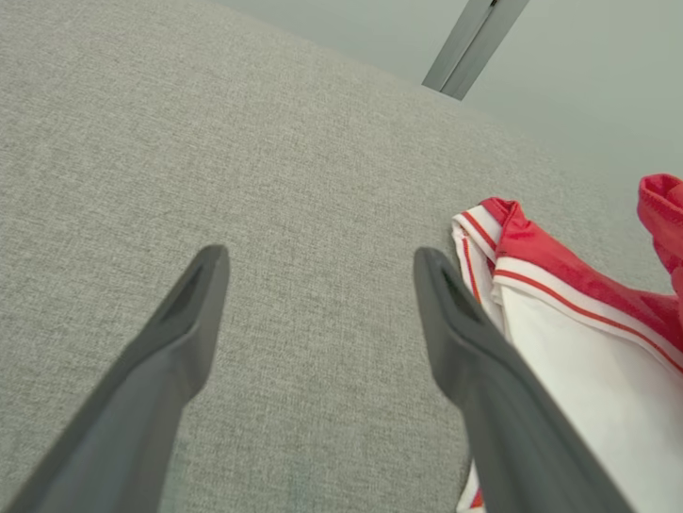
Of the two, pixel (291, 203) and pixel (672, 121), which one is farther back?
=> pixel (672, 121)
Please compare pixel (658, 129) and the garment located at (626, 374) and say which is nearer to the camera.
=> the garment located at (626, 374)
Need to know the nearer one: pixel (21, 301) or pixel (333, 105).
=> pixel (21, 301)
